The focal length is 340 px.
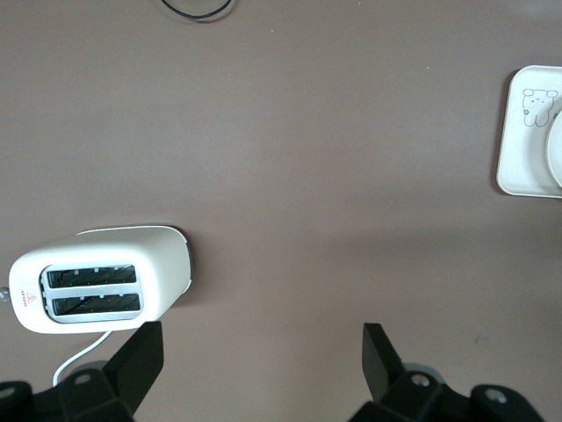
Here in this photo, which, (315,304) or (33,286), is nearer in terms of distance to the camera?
(33,286)

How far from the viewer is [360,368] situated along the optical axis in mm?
659

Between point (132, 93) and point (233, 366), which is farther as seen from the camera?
point (233, 366)

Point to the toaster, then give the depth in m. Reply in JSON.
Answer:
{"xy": [101, 277], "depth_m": 0.510}

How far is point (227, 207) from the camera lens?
624 mm

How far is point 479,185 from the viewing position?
2.004 ft

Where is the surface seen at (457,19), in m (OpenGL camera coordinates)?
(0.296, 0.333, -0.576)

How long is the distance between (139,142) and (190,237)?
7.64 inches

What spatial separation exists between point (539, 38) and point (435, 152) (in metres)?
0.254

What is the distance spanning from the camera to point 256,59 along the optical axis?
1.935ft

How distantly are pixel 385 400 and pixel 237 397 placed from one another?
665 millimetres

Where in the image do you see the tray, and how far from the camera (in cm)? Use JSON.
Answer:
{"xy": [519, 141], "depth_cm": 59.5}

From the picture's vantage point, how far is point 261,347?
657 mm

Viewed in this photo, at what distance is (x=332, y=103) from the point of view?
59.7cm

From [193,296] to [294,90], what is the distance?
1.387ft

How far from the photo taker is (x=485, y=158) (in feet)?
1.985

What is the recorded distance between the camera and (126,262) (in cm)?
47.4

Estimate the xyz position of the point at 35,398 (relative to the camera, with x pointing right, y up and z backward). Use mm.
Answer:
(-77, -57, -105)

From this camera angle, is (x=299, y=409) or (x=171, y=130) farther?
(x=299, y=409)
